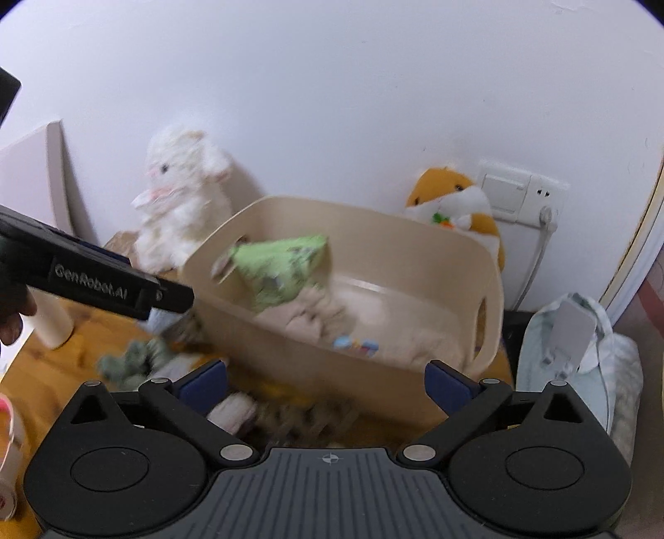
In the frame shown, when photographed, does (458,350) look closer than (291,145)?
Yes

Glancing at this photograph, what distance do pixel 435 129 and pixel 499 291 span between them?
9.88 inches

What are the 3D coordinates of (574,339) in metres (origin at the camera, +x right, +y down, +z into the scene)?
(0.340, 0.068, 0.327)

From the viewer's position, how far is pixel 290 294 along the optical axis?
0.353 meters

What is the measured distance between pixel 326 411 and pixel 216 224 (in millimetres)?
314

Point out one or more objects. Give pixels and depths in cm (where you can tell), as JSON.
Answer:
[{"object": "green scrunchie", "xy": [133, 360], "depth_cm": 27.1}, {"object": "beige bin", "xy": [344, 373], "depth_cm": 23.5}, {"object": "beige cloth", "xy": [311, 314], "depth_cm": 32.5}, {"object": "small blue packet", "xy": [356, 345]}, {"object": "green packet", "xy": [282, 265], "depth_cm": 35.5}, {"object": "wall socket", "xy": [520, 194], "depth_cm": 40.1}]

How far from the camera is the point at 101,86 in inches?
13.71

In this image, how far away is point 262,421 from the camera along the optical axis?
0.231 m

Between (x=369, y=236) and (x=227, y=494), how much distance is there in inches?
14.32

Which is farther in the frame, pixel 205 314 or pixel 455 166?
pixel 455 166

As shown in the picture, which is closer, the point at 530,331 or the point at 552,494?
the point at 552,494

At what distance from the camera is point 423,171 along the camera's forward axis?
1.370 feet

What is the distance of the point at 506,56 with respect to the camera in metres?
0.274

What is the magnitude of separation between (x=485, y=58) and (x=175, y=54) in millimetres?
445

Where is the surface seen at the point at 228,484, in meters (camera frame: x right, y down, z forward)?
(-0.018, 0.035, 0.046)

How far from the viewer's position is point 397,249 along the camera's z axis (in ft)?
1.254

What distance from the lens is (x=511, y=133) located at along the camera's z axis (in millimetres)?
348

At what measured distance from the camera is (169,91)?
365 mm
